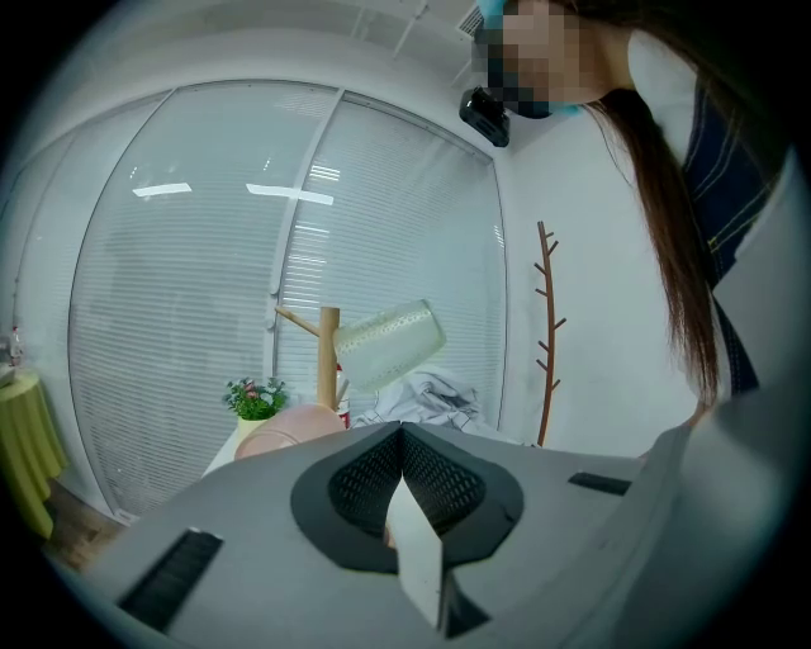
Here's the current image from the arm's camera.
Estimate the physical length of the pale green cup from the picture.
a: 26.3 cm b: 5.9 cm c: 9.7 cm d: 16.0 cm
c
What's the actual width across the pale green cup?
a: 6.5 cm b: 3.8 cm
a
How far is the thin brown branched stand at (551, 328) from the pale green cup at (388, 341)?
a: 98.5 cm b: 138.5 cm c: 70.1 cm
a
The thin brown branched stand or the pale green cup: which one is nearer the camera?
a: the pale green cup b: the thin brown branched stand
a
